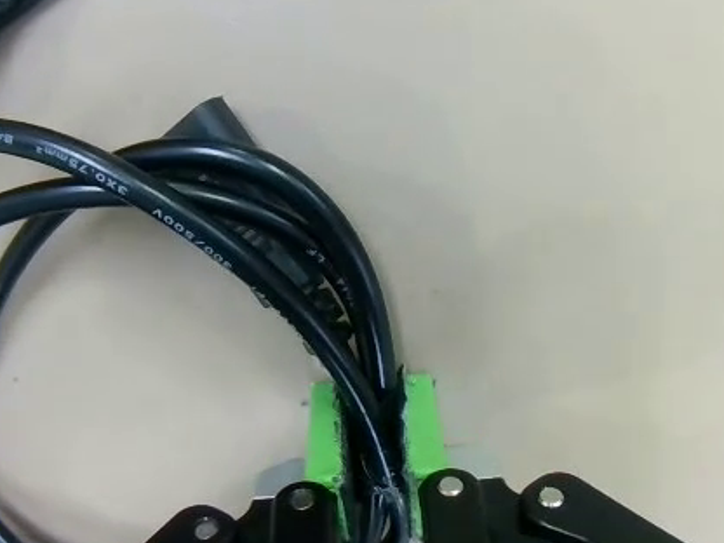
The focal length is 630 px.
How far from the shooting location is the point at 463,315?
0.506ft

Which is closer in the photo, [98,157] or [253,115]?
[98,157]

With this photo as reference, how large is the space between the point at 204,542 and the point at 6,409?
0.10 metres

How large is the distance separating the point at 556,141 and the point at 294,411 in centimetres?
9.4

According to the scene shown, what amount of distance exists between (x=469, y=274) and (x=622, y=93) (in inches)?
2.31

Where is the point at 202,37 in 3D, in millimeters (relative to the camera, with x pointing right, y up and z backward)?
(-37, 54, -137)

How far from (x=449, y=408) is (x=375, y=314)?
3.9 cm

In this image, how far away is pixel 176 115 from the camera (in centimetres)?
14.1

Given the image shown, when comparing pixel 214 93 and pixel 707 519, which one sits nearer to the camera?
pixel 214 93

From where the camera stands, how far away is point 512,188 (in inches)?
5.77

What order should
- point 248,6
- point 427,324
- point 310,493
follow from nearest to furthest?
point 310,493, point 248,6, point 427,324

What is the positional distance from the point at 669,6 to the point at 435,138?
2.73 inches

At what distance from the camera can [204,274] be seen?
151mm

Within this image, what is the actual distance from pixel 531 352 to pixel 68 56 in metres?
0.14

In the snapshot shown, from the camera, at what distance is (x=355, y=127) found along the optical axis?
14.3cm

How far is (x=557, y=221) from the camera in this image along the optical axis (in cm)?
14.9

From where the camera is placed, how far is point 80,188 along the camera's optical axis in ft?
0.41

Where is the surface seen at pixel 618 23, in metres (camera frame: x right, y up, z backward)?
(0.062, 0.060, -0.136)

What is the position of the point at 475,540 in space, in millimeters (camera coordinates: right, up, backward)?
(18, -42, -92)

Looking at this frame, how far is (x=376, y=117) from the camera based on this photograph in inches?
5.59

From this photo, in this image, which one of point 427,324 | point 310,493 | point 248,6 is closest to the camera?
point 310,493

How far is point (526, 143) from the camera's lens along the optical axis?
0.14 meters
